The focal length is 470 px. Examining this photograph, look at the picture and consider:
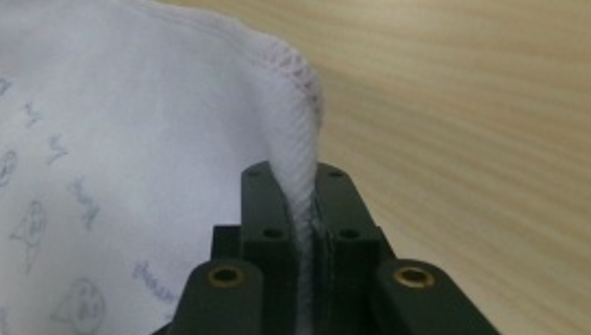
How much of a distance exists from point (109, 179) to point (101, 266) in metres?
0.038

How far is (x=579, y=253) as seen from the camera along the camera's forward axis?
0.147m

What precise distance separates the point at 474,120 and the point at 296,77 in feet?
0.285

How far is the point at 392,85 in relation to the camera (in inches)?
7.91

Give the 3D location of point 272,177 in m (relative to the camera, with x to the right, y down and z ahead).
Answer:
(-0.005, 0.002, 0.103)

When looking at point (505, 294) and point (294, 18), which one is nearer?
point (505, 294)

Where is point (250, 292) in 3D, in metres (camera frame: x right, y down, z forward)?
(-0.006, 0.017, 0.066)

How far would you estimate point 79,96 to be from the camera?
224 mm

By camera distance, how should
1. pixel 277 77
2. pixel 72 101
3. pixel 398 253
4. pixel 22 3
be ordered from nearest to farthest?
1. pixel 277 77
2. pixel 398 253
3. pixel 72 101
4. pixel 22 3

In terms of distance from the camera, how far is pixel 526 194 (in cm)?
16.1

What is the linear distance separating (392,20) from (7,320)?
0.209m

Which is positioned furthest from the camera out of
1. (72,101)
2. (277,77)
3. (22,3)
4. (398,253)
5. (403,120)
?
(22,3)

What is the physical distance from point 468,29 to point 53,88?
20.2 centimetres

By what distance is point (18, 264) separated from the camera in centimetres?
18.7

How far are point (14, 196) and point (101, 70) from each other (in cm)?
7.3

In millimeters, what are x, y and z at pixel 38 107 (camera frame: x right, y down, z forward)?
(-133, -31, 232)

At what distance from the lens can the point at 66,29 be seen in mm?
249

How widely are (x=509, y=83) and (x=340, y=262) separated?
14.2cm

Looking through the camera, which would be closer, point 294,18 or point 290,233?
point 290,233

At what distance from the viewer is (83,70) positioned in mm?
231

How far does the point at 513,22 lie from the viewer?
20.6 centimetres

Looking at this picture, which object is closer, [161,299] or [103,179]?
[161,299]

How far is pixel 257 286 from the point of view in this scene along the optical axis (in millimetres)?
67
